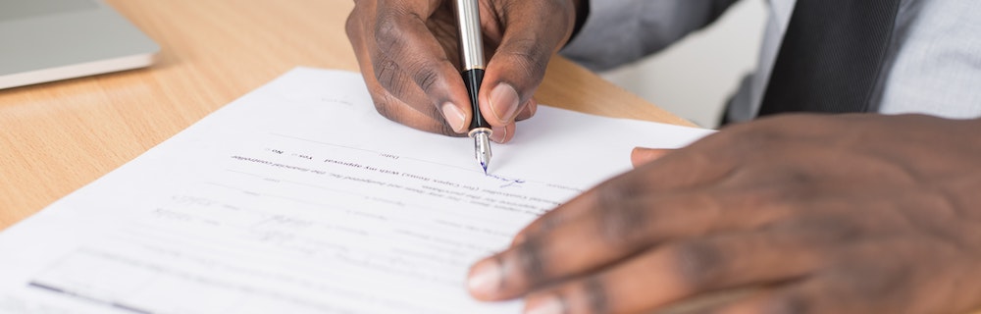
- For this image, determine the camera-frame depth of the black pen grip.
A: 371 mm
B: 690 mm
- A
